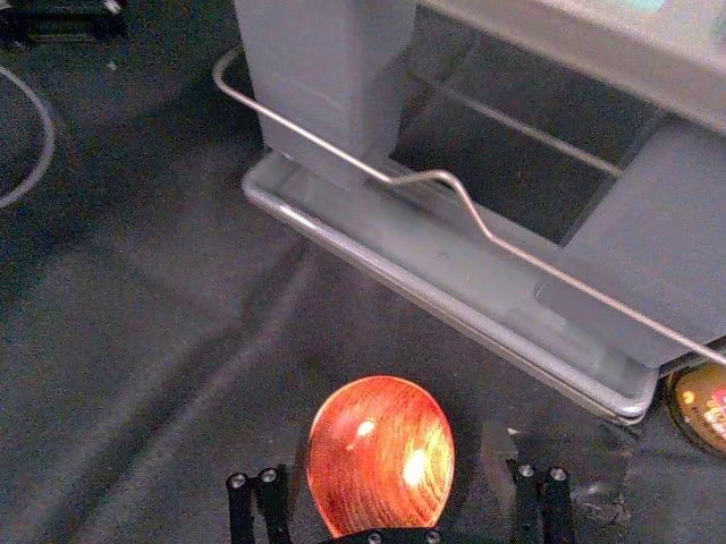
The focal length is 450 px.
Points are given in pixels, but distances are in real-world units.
[INFO] line length pixel 428,139 to pixel 653,28: 21 cm
[INFO] pixel 56,93 ↔ pixel 614,266 distance: 34 cm
[INFO] depth of pixel 79,404: 20 cm
[INFO] dist pixel 79,404 to pixel 292,231: 13 cm
[INFO] pixel 195,196 or pixel 653,28 nearer camera: Pixel 653,28
[INFO] pixel 428,139 distance to camera: 30 cm
[INFO] camera depth of pixel 292,231: 25 cm
